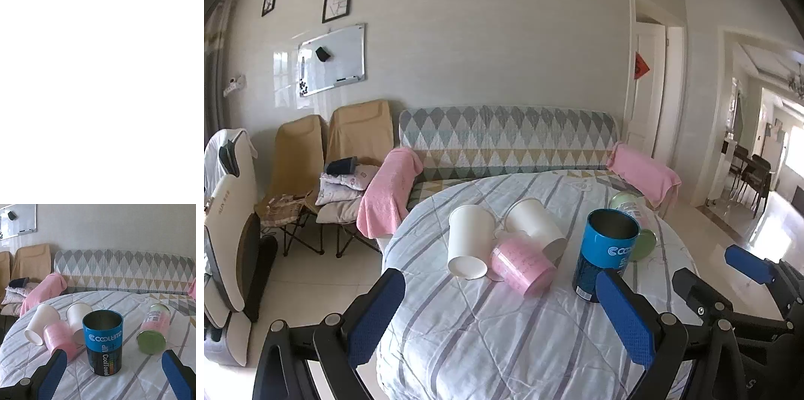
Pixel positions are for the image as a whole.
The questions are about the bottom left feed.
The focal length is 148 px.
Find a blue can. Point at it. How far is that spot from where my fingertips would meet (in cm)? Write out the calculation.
Where the fingertips would meet: at (114, 353), depth ≈ 12.9 cm
Blue can: at (103, 343), depth ≈ 21.6 cm
Ahead = object depth − fingertip depth = 21.6 − 12.9 = 8.7 cm
Right of the fingertips ≈ -1.6 cm
Down from the fingertips ≈ 0.8 cm
Distance = √(ahead² + right² + down²) = √(8.7² + (-1.6)² + 0.8²) = 8.9 cm
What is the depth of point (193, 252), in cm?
155.0
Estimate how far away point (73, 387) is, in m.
0.23
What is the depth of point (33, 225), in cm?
124.5
